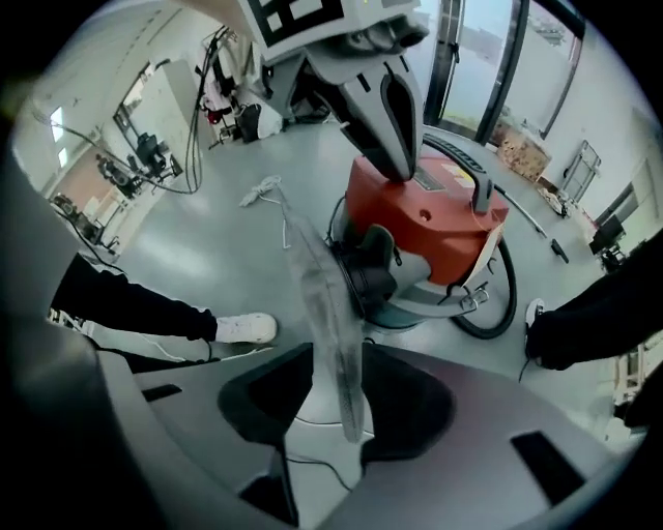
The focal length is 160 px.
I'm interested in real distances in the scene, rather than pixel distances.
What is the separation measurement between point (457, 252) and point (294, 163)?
3.989ft

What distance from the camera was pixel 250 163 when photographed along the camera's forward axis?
1.09m

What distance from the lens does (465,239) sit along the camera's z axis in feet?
0.43

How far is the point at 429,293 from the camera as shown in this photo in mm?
173

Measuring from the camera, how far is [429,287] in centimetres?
17.0

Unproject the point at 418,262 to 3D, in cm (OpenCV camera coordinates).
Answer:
(9.0, -0.4, 15.8)

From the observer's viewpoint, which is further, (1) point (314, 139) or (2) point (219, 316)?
(1) point (314, 139)

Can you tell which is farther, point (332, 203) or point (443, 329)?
point (332, 203)

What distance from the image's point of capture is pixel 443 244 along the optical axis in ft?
0.44

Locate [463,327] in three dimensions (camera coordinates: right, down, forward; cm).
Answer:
(46.7, 22.3, 45.6)

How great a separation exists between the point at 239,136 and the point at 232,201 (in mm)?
1704

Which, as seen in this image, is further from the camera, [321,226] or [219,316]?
[321,226]

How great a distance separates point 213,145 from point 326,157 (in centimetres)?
208.5

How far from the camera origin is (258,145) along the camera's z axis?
1298 millimetres

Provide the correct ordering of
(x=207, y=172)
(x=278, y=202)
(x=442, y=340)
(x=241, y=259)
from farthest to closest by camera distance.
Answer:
(x=207, y=172) > (x=278, y=202) > (x=241, y=259) > (x=442, y=340)

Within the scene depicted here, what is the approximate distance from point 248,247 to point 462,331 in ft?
3.11

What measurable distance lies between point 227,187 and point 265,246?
72.4 centimetres

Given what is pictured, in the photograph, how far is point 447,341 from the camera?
0.46 m

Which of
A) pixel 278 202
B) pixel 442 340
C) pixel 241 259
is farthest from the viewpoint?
pixel 278 202

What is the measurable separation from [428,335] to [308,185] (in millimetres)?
937

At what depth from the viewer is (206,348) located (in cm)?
46.6

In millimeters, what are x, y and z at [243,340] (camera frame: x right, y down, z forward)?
(-280, 227, 419)

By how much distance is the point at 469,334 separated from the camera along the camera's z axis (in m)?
0.45
